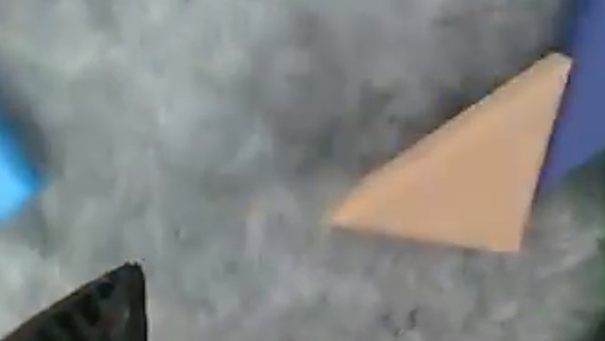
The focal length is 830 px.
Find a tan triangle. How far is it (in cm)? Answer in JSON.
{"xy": [462, 175], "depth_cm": 14.4}
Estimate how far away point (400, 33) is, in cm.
14.3
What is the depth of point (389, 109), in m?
0.147
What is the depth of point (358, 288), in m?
0.158
